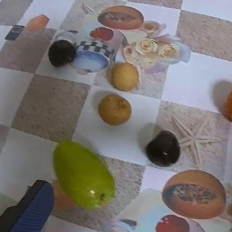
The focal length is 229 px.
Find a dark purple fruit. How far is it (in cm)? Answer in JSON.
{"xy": [163, 146], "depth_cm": 16.8}
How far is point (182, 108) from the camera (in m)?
0.203
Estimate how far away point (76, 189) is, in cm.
14.4
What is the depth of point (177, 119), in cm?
19.9
